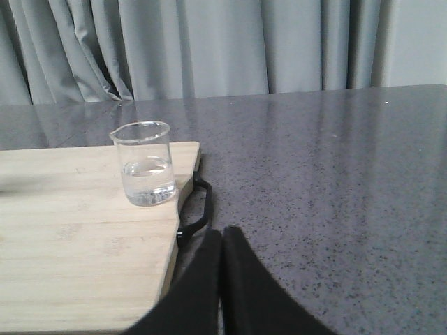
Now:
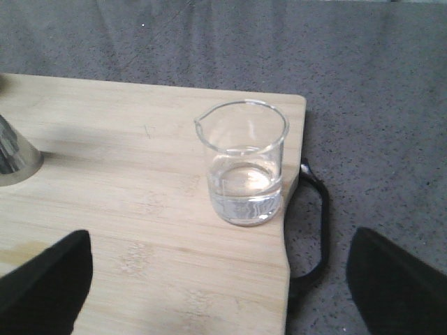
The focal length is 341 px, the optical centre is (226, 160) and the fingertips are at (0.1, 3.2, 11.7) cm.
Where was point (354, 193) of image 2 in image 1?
[232, 190]
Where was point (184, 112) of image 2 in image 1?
[108, 158]
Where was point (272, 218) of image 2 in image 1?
[170, 199]
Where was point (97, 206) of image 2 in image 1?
[38, 212]
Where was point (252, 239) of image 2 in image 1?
[154, 210]
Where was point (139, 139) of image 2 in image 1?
[71, 175]
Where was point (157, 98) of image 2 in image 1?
[87, 153]
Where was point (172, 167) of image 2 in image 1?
[97, 186]
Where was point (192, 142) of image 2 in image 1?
[114, 172]
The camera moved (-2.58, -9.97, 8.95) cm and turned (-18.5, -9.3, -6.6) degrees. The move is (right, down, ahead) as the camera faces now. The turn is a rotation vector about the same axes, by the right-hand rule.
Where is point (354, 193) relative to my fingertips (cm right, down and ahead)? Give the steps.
Same point in image 1: (232, 190)
Lens distortion: small
With the camera's turn undone = (232, 190) rotated by (18.5, 9.3, 6.6) degrees = (292, 82)
Disparity in y = 82 − 193 = -111 px
Pixels from centre = 82 − 160 = -78 px
Depth = (focal length × move down − pixels from centre × move ahead) ÷ disparity = (341 × (-9.97) − (-78) × 8.95) ÷ (-111) = (-3399.77 − (-698.1)) ÷ (-111) = -2701.67 ÷ (-111) = 24.3 cm
Right of the camera = (x − centre x) × depth ÷ focal length = (354 − 226) × 24.3 ÷ 341 = 9.1 cm
Down from the camera = (y − centre y) × depth ÷ focal length = (193 − 160) × 24.3 ÷ 341 = 2.4 cm
Offset = (right, down, depth) − fingertips = (9.1, 2.4, 24.3) − (0.1, 3.2, 11.7) = (9.0, -0.8, 12.6) cm
Between the fingers? no
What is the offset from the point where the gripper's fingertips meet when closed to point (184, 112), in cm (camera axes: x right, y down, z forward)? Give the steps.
Same point in image 1: (108, 158)
Lens distortion: small
With the camera's turn undone = (108, 158) rotated by (18.5, 9.3, 6.6) degrees = (170, 35)
Disparity in y = 35 − 112 = -77 px
Pixels from centre = 35 − 160 = -125 px
Depth = (focal length × move down − pixels from centre × move ahead) ÷ disparity = (341 × (-9.97) − (-125) × 8.95) ÷ (-77) = (-3399.77 − (-1118.75)) ÷ (-77) = -2281.02 ÷ (-77) = 29.6 cm
Right of the camera = (x − centre x) × depth ÷ focal length = (184 − 226) × 29.6 ÷ 341 = -3.6 cm
Down from the camera = (y − centre y) × depth ÷ focal length = (112 − 160) × 29.6 ÷ 341 = -4.2 cm
Offset = (right, down, depth) − fingertips = (-3.6, -4.2, 29.6) − (0.1, 3.2, 11.7) = (-3.7, -7.4, 17.9) cm
Between the fingers? no
